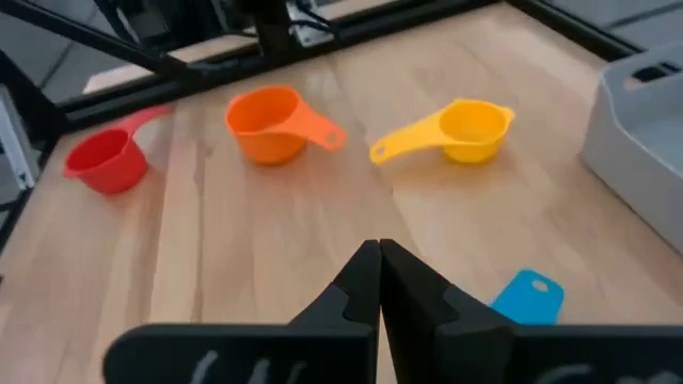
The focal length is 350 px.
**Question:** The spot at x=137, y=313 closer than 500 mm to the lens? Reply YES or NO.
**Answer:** YES

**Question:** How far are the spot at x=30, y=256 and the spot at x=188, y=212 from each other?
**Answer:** 174 mm

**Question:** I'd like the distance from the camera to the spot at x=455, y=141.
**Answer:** 312 mm

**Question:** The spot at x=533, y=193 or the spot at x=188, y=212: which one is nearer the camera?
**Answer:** the spot at x=533, y=193

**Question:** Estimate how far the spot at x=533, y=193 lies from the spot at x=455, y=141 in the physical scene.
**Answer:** 81 mm

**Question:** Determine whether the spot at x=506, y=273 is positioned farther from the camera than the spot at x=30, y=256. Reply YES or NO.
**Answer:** NO

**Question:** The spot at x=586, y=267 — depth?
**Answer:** 250 mm

